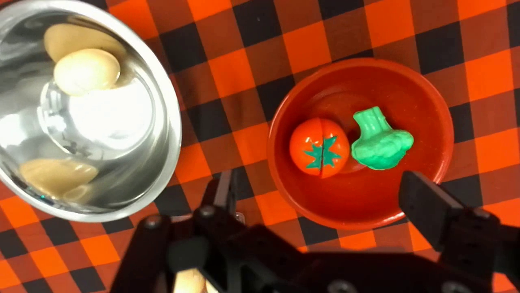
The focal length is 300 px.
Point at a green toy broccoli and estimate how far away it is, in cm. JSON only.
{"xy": [379, 140], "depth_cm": 27.8}
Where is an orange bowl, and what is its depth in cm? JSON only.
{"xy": [357, 199], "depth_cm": 32.4}
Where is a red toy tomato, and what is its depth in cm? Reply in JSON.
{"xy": [319, 147], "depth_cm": 28.3}
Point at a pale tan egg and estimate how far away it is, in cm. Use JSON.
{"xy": [87, 71], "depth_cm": 28.5}
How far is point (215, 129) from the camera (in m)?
0.334
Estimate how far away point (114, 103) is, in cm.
32.7
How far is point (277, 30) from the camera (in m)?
0.299
